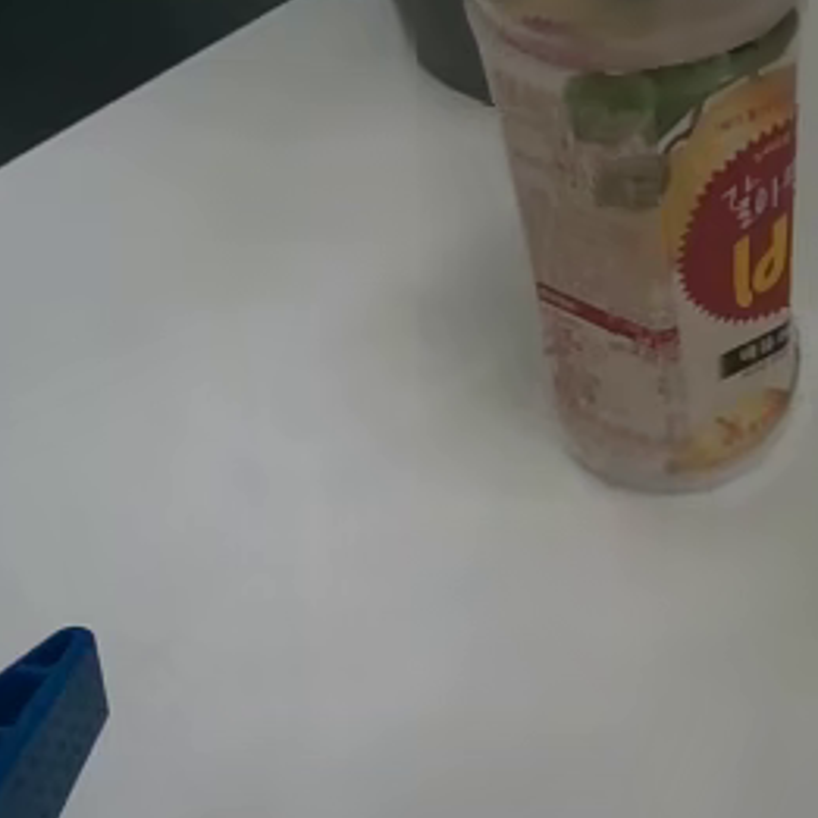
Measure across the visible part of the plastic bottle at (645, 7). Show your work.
True size ≈ 6.0 cm
Edge pixels: (467, 2), (796, 12)
Size in the image = √((796 - 467)² + (12 - 2)²) = 329 px
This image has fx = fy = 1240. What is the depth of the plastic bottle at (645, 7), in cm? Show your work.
Depth = focal length · true size / size in the image = 1240 · 6.0 / 329 = 22.6 cm
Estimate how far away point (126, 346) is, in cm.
38.4
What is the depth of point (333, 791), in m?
0.283
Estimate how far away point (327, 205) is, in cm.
41.3
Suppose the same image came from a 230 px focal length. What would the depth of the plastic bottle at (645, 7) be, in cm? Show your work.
Depth = focal length · true size / size in the image = 230 · 6.0 / 329 = 4.2 cm
